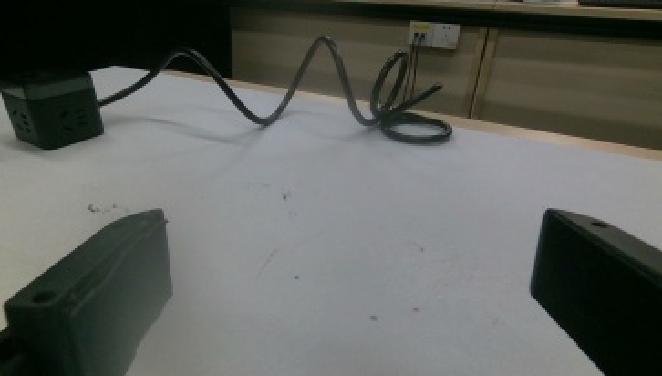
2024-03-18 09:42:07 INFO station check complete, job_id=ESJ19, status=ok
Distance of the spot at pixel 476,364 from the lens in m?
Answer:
Around 0.166 m
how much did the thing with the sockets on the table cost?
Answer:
i can't tell its price from a photo.
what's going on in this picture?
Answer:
a dark power cube with a wavy, coiled cable sits on a white tabletop with some small marks on it, with two dark gripper fingers in the foreground and a wall outlet in the background.
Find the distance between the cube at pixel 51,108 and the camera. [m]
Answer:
Around 0.327 m
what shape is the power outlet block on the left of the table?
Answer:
it's shaped like a cube.
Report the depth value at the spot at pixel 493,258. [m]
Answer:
Around 0.230 m
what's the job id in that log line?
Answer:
it's ESJ19
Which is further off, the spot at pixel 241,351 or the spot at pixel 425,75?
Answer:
The spot at pixel 425,75
